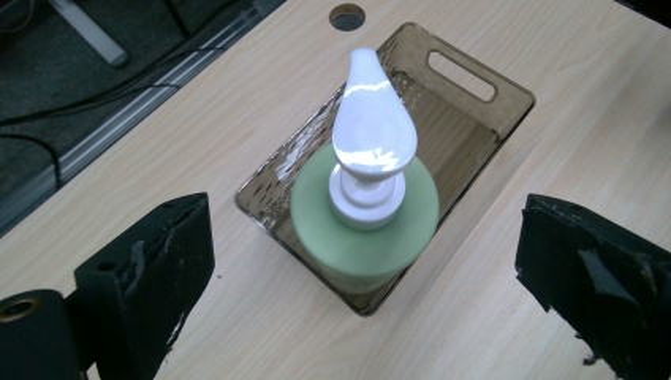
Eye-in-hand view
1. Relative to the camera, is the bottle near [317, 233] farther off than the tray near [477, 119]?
no
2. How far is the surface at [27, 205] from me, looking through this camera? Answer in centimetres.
105.1cm
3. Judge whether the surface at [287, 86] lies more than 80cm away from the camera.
no
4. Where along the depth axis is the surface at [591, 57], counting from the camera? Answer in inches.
16.9in
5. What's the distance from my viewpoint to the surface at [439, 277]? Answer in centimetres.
34.7cm
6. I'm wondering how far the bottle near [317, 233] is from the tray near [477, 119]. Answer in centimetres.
30.4cm
